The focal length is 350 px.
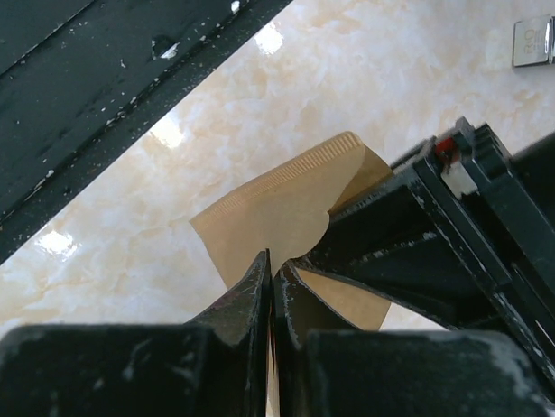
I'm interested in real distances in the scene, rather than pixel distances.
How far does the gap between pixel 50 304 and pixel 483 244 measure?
28.7 cm

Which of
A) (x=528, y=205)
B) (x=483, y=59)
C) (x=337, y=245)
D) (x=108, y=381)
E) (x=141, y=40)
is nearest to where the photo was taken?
(x=108, y=381)

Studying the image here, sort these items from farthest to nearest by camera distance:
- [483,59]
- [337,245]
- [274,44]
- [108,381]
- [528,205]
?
[483,59]
[274,44]
[337,245]
[528,205]
[108,381]

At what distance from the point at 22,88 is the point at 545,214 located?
0.949 ft

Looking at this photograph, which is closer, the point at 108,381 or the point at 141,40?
the point at 108,381

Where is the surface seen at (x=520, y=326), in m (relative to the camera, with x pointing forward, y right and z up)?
(0.119, 0.084, -0.041)

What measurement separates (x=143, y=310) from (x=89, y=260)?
6.0 centimetres

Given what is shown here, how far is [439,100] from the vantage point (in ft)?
1.225

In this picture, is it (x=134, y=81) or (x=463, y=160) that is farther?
(x=134, y=81)

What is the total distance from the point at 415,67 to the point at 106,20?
0.914 feet

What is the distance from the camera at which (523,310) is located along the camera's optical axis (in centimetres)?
12.2

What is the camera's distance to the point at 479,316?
0.131 metres

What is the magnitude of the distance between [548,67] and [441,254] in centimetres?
44.7

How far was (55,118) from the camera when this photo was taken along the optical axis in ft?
0.791

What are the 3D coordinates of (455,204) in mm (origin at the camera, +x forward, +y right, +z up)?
(115, 59, 1)

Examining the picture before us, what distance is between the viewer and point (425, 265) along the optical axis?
0.139m

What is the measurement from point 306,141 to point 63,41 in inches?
7.68

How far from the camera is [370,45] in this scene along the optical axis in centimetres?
32.9

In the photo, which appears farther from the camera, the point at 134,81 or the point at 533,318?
the point at 134,81

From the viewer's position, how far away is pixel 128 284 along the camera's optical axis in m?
0.282

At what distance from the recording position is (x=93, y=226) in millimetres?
265

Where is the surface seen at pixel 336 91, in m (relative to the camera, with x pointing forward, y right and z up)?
(0.324, 0.054, 0.107)

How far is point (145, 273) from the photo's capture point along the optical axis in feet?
0.939
